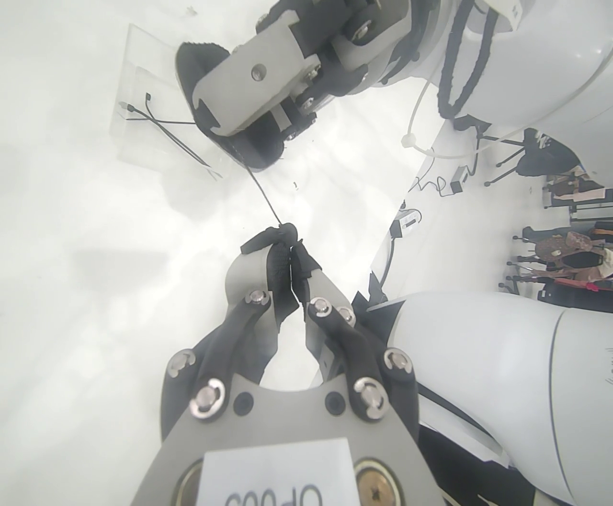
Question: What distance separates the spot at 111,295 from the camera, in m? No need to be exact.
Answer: 0.20 metres

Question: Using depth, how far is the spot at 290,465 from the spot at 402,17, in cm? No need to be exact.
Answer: 18 centimetres

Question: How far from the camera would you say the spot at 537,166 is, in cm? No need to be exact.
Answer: 217 centimetres

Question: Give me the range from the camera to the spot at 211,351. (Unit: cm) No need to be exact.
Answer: 7 centimetres

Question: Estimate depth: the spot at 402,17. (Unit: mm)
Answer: 102 millimetres

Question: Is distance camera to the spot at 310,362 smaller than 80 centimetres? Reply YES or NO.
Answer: YES

